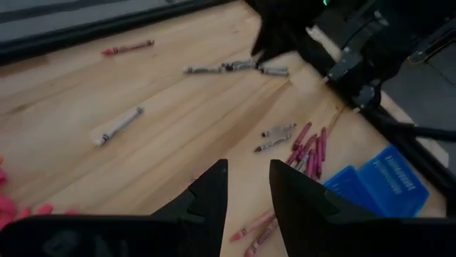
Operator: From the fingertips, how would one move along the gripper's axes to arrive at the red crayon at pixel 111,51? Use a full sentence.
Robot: I can touch the red crayon at pixel 111,51 with my fingertips by moving 19.9 cm to the left, 5.0 cm up and 28.9 cm forward.
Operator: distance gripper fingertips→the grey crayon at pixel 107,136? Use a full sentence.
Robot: Right now, the grey crayon at pixel 107,136 is 25.4 cm from the gripper tips.
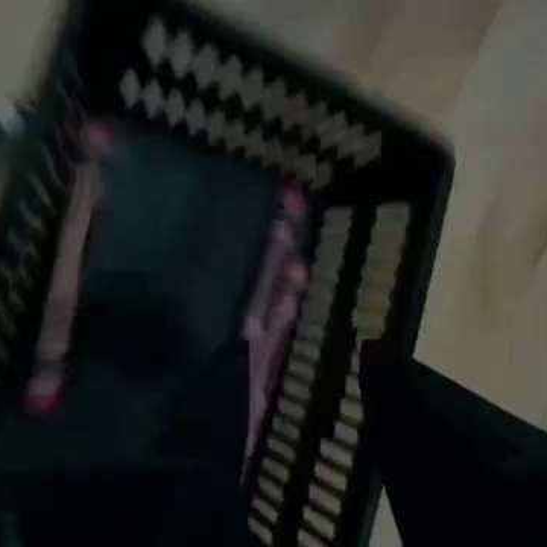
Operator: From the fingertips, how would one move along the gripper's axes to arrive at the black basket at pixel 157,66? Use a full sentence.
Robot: I can touch the black basket at pixel 157,66 with my fingertips by moving 3.8 cm to the left, 6.4 cm up and 4.4 cm forward.
